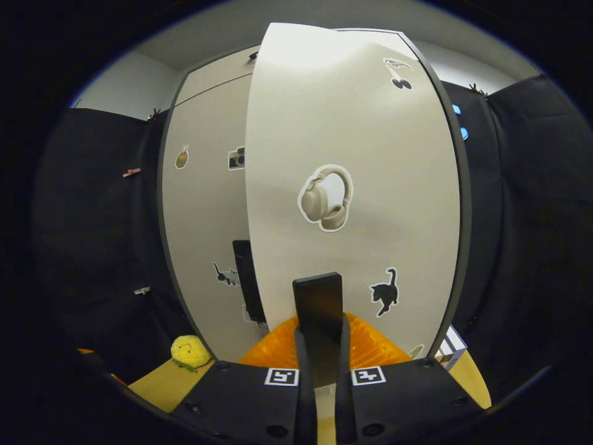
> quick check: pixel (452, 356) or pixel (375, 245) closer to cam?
pixel (375, 245)
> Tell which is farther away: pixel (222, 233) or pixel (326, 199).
pixel (222, 233)
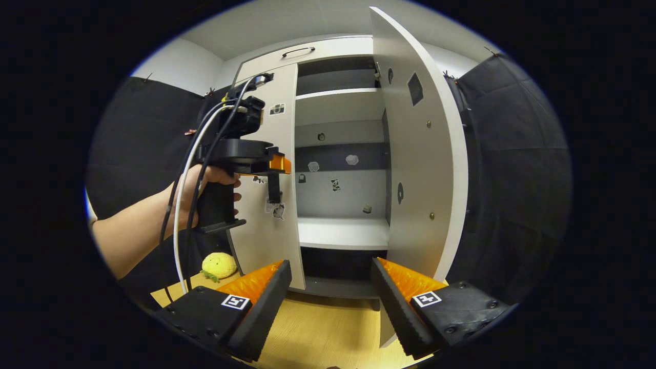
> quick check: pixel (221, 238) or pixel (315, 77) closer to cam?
pixel (315, 77)
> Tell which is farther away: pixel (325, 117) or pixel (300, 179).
pixel (300, 179)
